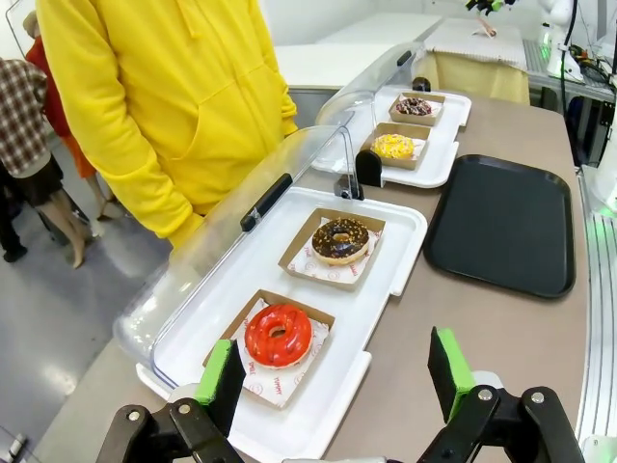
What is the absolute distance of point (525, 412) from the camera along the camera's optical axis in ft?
0.27

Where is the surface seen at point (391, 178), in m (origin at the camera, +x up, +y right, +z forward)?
(0.114, 0.164, 0.669)

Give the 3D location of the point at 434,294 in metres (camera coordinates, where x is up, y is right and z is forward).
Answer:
(-0.086, 0.186, 0.490)

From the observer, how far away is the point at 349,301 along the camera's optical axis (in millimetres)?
505

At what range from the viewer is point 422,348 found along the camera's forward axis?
434 millimetres

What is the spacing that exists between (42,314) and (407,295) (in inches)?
99.64

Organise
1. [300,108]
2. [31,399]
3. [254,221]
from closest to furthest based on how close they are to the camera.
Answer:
[254,221], [300,108], [31,399]

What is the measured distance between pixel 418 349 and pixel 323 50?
151.9cm

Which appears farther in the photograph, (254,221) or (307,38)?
(307,38)

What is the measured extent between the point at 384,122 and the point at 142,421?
89.4cm

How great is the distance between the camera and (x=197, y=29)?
0.50 metres

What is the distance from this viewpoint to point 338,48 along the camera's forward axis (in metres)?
1.52

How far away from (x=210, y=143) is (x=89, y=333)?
1.79 metres

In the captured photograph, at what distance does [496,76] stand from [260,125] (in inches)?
52.54

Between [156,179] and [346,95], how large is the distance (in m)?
0.41

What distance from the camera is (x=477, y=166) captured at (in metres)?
0.69

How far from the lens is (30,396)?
147.0cm

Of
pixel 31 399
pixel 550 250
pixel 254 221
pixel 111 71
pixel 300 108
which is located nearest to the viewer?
pixel 254 221

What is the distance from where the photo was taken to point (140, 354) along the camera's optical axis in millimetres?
302

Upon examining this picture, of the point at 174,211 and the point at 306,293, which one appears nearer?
the point at 306,293

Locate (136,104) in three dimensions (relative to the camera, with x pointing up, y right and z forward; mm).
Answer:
(229, -299, 528)

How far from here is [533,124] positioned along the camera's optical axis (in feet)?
2.57

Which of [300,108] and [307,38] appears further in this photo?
[307,38]
